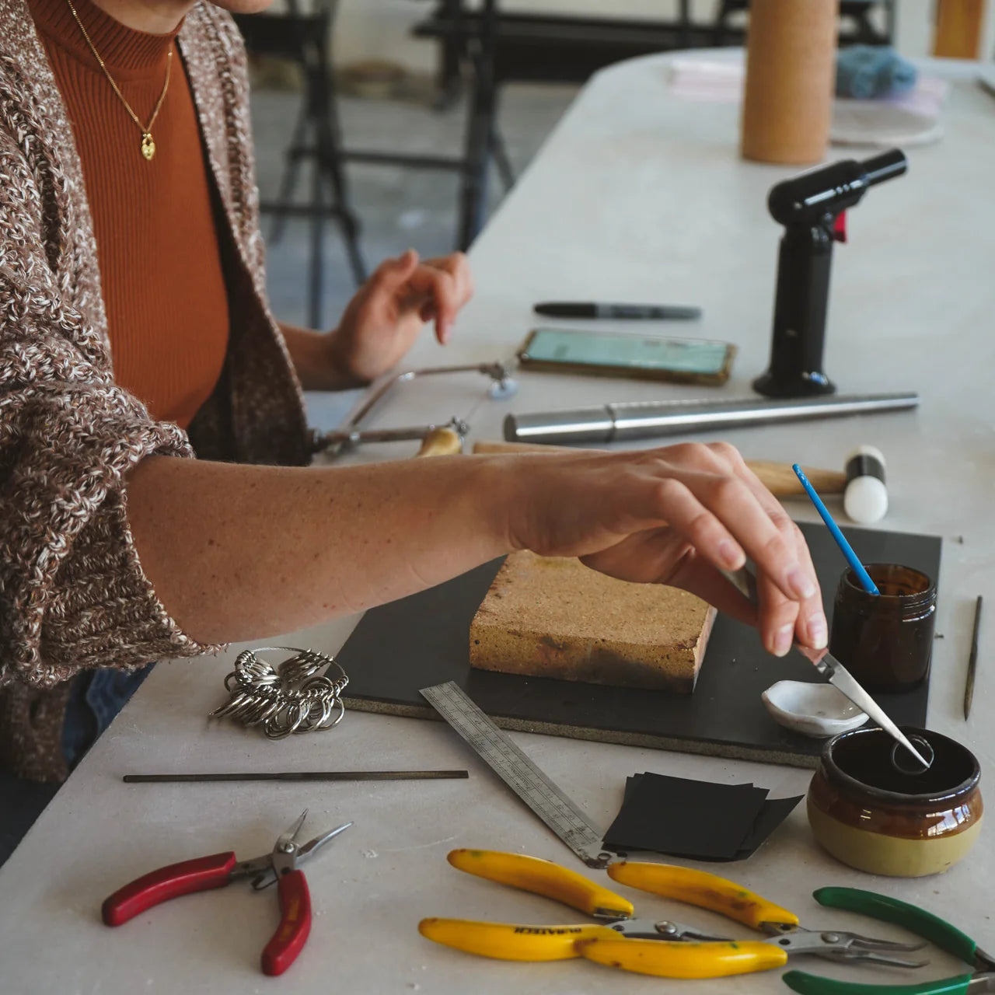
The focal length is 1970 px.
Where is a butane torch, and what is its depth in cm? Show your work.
Pixel: (811, 266)
Edge pixels: (779, 395), (839, 162)
Size in the image = sqrt((839 - 779)**2 + (395 - 162)**2) = 241 px
Actual size ~ 16.9 cm
Depth = focal length * actual size / size in the image = 1970 * 16.9 / 241 = 138.1 cm
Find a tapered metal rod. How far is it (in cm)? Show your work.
Pixel: (684, 417)
Edge pixels: (504, 429), (916, 402)
Size in the image = sqrt((916 - 504)**2 + (429 - 402)**2) = 413 px
Actual size ~ 28.3 cm
Depth = focal length * actual size / size in the image = 1970 * 28.3 / 413 = 135.0 cm
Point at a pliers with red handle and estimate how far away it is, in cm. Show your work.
Pixel: (229, 873)
Edge pixels: (103, 902), (306, 887)
Size in the image = sqrt((306 - 103)**2 + (902 - 887)**2) = 204 px
Actual size ~ 9.6 cm
Depth = focal length * actual size / size in the image = 1970 * 9.6 / 204 = 92.7 cm
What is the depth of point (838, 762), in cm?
96.2
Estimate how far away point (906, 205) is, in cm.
188.8
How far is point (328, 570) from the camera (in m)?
0.98
